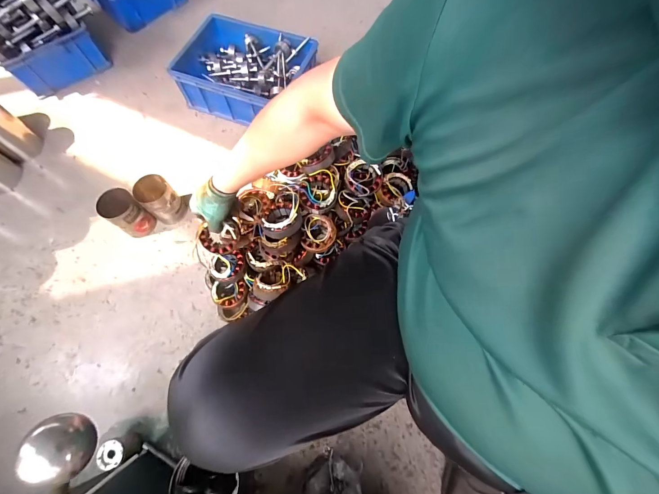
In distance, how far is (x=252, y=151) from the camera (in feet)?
1.593

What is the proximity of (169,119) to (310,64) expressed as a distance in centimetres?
53.1

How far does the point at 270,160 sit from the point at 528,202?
38.9 centimetres

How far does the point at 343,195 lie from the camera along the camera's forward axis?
0.738 metres

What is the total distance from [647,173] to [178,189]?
1.105m

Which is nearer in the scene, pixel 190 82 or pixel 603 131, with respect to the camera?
pixel 603 131

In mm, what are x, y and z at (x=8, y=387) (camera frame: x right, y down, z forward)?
(-789, 344, 751)

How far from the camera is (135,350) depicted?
0.796 meters

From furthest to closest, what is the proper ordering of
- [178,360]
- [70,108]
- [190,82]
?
[70,108] > [190,82] > [178,360]

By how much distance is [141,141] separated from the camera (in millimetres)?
1056

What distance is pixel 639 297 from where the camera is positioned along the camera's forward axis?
17.3cm

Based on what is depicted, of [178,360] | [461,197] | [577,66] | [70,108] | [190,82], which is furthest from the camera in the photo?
[70,108]

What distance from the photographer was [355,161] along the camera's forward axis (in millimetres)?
719

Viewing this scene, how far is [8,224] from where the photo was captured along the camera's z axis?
0.971 m

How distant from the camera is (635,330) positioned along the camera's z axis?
0.182 m

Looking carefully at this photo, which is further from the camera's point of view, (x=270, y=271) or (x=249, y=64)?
(x=249, y=64)

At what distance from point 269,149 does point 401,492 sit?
29.47 inches

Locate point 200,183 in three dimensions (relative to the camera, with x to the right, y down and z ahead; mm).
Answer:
(-440, -217, 1043)

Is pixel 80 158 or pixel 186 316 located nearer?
pixel 186 316

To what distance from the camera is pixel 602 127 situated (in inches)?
6.25

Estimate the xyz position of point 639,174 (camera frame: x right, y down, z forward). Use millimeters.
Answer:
(150, -36, 156)

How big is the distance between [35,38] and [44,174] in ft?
1.458

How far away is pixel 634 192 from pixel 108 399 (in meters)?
0.950
